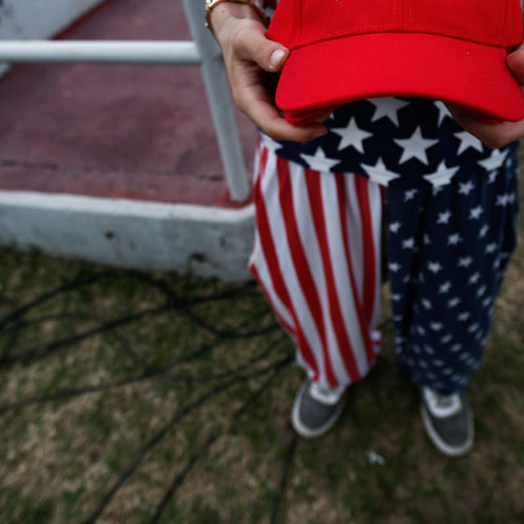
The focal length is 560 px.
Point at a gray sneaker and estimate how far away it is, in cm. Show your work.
Pixel: (447, 421)
Edges: (427, 386), (464, 453)
Size in the image = sqrt((464 - 427)^2 + (453 - 386)^2) = 77 px
Actual size ≈ 12.3 cm
Distance = focal length * actual size / size in the image = 560 * 12.3 / 77 = 89.5 cm
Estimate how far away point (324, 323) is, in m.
0.81
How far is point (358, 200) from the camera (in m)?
0.70
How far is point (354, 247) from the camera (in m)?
0.74
